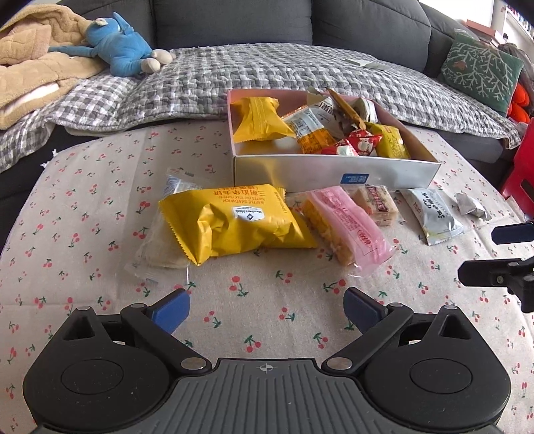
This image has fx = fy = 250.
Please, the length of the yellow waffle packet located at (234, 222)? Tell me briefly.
That's around 3.7 inches.
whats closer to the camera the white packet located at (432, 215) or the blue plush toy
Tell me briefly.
the white packet
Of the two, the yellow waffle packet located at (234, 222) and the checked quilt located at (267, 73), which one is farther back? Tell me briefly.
The checked quilt, it's more distant.
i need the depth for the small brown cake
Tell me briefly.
8.6 inches from the camera.
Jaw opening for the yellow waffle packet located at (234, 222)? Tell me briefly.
2.0 inches, roughly.
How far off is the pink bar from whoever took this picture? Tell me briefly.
Somewhere near 7.5 inches.
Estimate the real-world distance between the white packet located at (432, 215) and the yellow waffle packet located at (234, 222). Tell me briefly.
Just about 8.1 inches.
